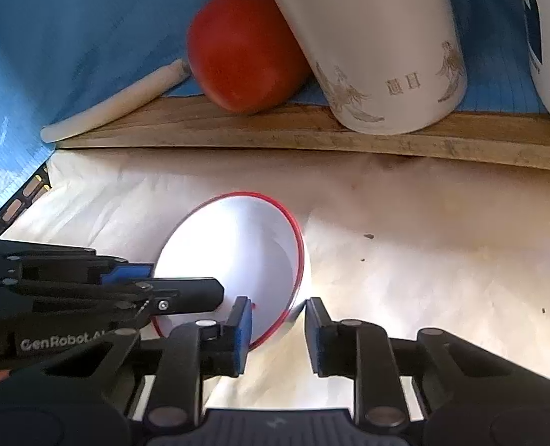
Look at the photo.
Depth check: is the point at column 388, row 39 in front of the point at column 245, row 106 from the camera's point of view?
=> Yep
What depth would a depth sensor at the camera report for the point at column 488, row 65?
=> 12.6 centimeters
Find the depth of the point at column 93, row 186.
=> 39.5 centimeters
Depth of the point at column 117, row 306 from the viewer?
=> 13.4 centimeters
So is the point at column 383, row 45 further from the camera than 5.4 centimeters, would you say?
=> Yep
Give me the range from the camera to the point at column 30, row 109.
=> 35.7 centimeters
